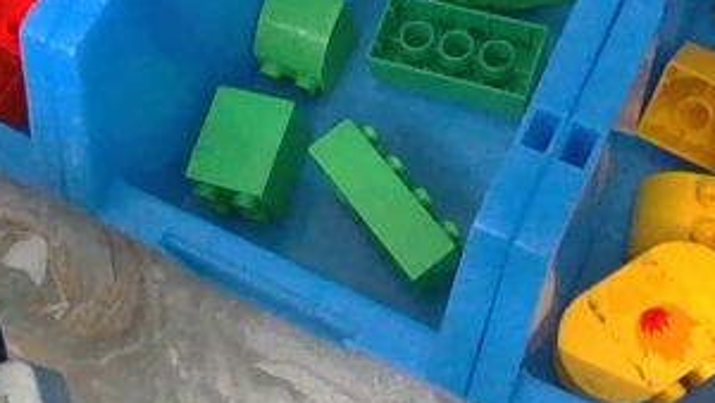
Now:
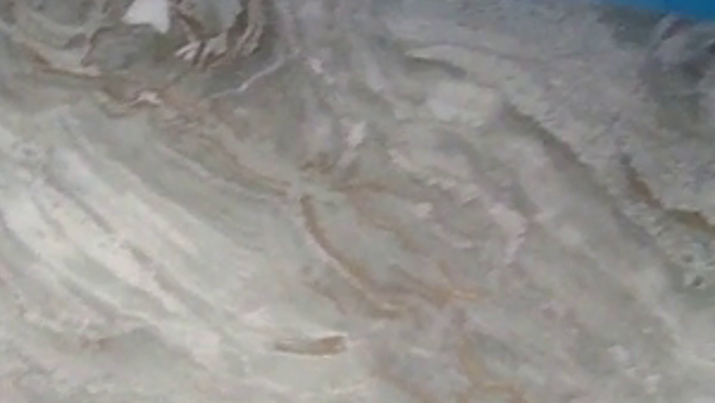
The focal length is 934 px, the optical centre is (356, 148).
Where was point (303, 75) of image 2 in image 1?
[160, 362]
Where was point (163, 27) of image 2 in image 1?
[38, 278]
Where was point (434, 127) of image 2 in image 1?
out of view
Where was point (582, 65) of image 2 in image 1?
out of view
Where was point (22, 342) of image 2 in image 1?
out of view
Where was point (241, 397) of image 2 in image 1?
out of view
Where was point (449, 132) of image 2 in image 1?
out of view
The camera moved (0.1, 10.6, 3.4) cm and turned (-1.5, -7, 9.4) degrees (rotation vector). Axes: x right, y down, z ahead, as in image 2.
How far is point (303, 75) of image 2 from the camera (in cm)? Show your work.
In image 1: (160, 362)
Lens distortion: small
With the camera's turn undone = (160, 362) rotated by (1.5, 7, -9.4) degrees = (312, 353)
Parallax in y = 353 - 75 = 278 px
Pixels from centre = 353 - 148 = 205 px
Depth = (focal length × move down - pixels from centre × move ahead) / parallax = (934 × 10.6 - 205 × 3.4) / 278 = (9900.4 - 697) / 278 = 9203.4 / 278 = 33.1 cm
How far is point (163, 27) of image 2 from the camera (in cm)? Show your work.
In image 1: (38, 278)
Lens distortion: small
With the camera's turn undone = (38, 278) rotated by (1.5, 7, -9.4) degrees = (184, 289)
Parallax in y = 289 - 27 = 262 px
Pixels from centre = 289 - 148 = 141 px
Depth = (focal length × move down - pixels from centre × move ahead) / parallax = (934 × 10.6 - 141 × 3.4) / 262 = (9900.4 - 479.4) / 262 = 9421 / 262 = 36.0 cm
